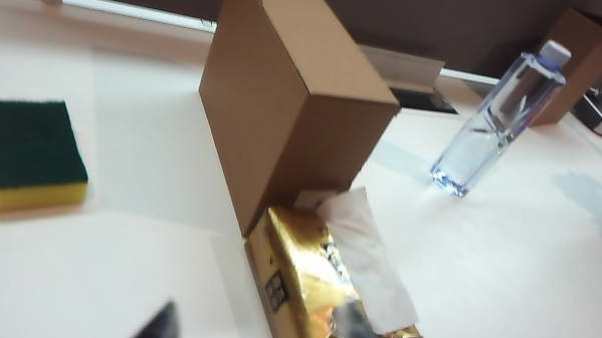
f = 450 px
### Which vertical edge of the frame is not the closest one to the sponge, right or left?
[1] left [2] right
[2] right

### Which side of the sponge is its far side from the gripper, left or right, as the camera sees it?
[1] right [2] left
[2] left

